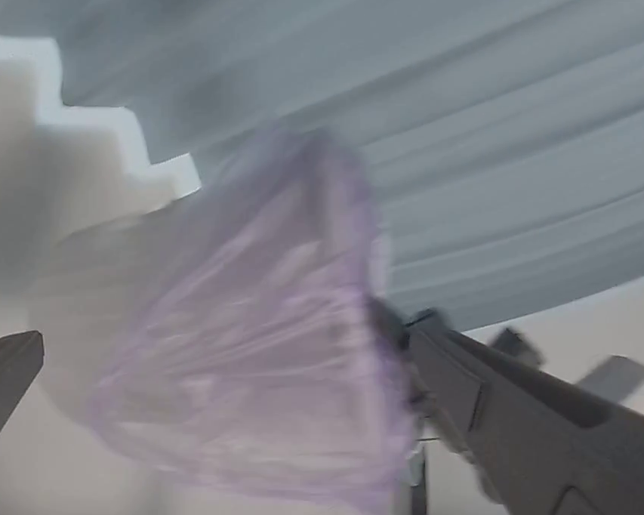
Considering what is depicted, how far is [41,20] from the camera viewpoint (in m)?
0.432

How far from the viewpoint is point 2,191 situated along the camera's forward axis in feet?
1.505

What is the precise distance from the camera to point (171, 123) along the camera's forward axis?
683mm

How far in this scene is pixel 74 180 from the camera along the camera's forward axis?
0.585 metres

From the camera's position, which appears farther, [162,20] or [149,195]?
[149,195]

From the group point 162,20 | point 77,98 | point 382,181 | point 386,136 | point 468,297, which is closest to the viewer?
point 162,20

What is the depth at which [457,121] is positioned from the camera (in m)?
0.687

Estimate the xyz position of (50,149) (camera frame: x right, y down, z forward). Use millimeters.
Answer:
(-456, -164, 541)

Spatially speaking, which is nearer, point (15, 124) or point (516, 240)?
point (15, 124)

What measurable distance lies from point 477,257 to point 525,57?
2.423 ft

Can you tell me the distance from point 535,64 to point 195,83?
1.981 feet

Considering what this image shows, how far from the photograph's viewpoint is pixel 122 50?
465mm

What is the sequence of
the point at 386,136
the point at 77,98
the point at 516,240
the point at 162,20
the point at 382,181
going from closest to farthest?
the point at 162,20, the point at 77,98, the point at 386,136, the point at 382,181, the point at 516,240

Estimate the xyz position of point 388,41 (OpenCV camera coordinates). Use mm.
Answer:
(112, -308, 527)

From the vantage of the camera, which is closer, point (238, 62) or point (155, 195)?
point (238, 62)

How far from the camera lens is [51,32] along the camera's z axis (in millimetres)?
479

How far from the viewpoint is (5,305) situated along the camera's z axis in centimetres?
45.5

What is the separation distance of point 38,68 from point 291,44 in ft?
1.520

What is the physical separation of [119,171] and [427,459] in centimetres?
208.7

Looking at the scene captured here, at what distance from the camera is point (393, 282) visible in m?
1.398

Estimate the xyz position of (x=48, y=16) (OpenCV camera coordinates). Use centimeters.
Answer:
(-41.9, -36.2, 43.0)

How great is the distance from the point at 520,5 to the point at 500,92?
19.0 centimetres

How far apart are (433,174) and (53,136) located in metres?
0.774
